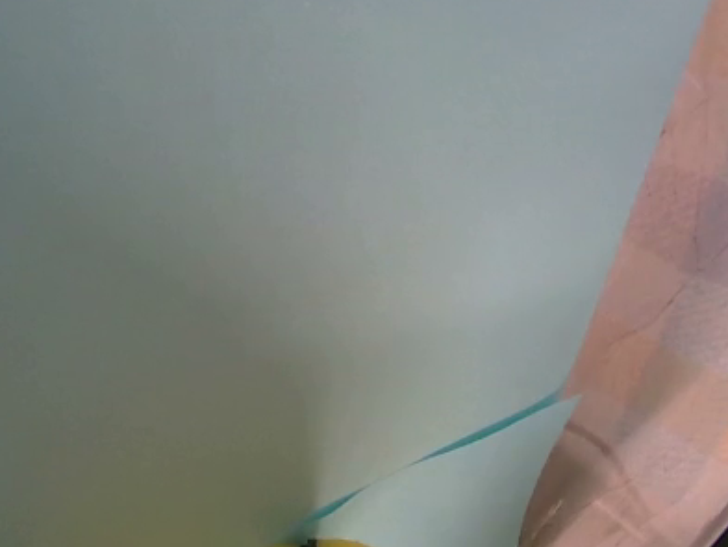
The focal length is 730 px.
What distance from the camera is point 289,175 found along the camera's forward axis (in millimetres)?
63

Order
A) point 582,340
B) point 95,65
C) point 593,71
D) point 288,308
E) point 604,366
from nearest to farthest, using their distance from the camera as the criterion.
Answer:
point 95,65
point 288,308
point 593,71
point 582,340
point 604,366

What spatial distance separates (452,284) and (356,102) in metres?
0.032

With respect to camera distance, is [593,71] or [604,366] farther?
[604,366]

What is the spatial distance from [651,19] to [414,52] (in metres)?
0.042

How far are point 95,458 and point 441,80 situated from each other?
47 mm

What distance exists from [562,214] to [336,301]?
4.1 cm

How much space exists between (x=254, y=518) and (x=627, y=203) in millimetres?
72

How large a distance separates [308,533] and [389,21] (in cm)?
6.2

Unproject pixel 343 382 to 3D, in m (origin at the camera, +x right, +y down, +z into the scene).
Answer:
(-0.002, 0.012, 0.082)

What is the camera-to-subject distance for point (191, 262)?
0.059 meters

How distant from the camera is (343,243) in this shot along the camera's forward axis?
0.072 m

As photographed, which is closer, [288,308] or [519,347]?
[288,308]

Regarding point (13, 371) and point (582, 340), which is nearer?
point (13, 371)

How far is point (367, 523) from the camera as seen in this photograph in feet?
0.326

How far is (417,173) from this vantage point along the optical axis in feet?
0.247

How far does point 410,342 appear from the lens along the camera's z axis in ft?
0.289

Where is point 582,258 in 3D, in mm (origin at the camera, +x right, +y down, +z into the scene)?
(32, -2, 111)

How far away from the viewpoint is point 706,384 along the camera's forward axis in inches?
8.56

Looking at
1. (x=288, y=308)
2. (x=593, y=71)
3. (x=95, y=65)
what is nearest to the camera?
(x=95, y=65)

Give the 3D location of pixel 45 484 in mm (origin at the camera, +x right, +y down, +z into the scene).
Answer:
(-26, 18, 57)

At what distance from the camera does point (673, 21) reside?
0.097 metres

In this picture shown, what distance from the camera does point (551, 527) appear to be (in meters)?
0.171
